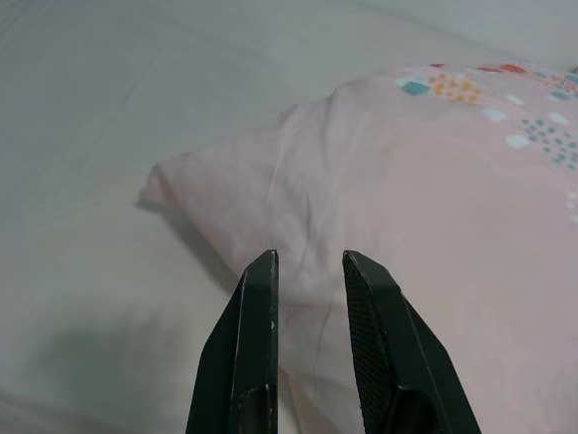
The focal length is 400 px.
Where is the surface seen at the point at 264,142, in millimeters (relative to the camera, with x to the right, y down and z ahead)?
(-21, -66, 353)

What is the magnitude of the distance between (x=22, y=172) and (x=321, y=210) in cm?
38.9

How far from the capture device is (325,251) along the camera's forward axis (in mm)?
293

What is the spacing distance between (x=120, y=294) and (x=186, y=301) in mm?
66

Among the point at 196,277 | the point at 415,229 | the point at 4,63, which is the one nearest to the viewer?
the point at 415,229

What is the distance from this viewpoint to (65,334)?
367 mm

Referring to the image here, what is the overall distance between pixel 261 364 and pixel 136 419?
329mm

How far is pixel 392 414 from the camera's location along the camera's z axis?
0.073 meters

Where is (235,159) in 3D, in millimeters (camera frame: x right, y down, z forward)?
(-46, -50, 348)

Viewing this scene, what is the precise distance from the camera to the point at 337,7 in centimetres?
80.7

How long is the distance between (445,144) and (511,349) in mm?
166

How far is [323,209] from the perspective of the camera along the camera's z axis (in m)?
0.307

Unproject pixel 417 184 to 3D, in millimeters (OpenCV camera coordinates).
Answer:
(100, -26, 319)

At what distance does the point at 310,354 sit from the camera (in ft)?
0.945

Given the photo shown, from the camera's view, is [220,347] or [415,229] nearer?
[220,347]

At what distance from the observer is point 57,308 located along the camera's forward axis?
38.0 cm

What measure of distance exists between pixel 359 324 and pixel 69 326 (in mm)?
363

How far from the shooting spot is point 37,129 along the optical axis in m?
0.519

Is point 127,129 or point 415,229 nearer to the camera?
point 415,229

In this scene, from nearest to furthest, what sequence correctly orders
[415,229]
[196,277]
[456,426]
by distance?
[456,426] < [415,229] < [196,277]

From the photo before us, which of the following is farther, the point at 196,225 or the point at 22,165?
the point at 22,165

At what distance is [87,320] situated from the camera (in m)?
0.375

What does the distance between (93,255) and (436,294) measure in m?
0.334
